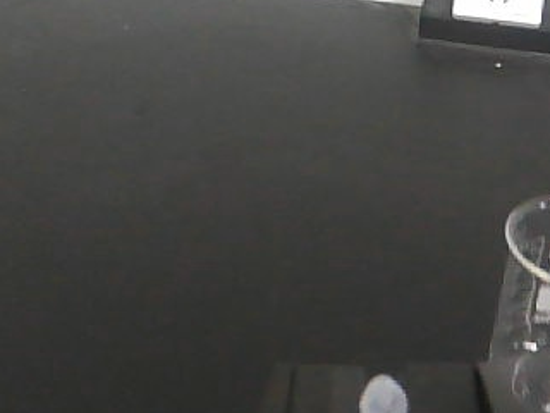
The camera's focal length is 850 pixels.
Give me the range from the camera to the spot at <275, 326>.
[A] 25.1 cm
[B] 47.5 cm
B
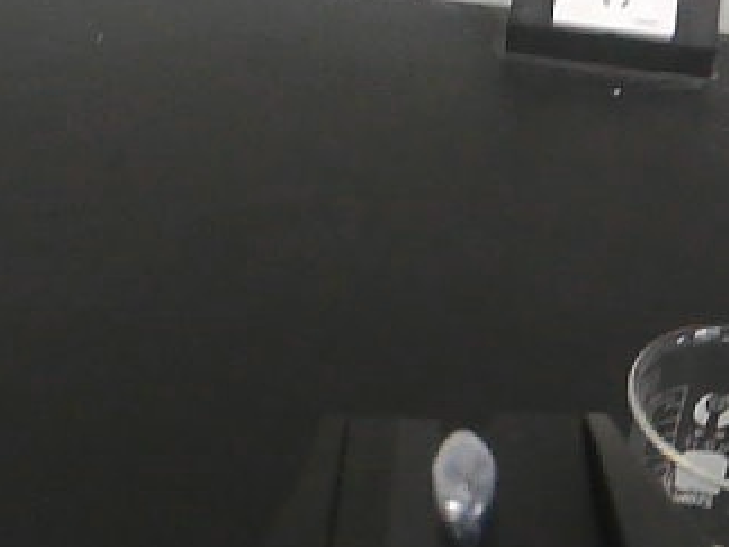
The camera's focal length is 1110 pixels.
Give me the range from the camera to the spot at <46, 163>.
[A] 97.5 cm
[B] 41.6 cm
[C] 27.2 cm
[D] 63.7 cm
D
